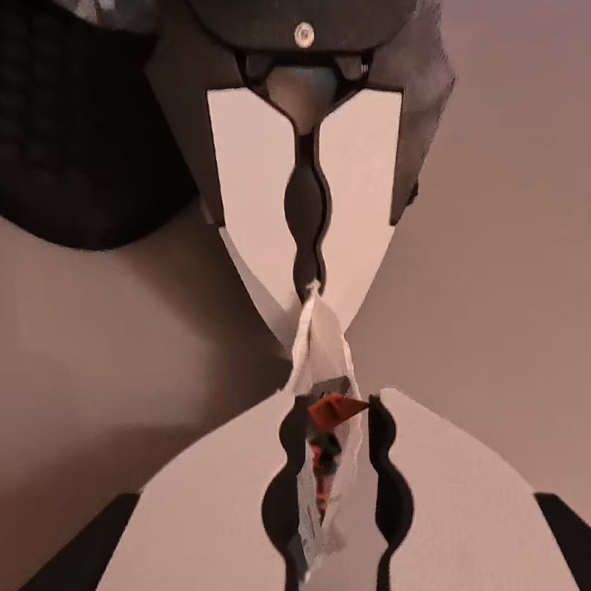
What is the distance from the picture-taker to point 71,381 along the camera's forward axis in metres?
0.255

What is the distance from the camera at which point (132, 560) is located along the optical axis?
77 mm

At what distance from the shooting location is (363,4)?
0.198m

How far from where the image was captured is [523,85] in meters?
0.352

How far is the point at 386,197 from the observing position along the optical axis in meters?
0.207
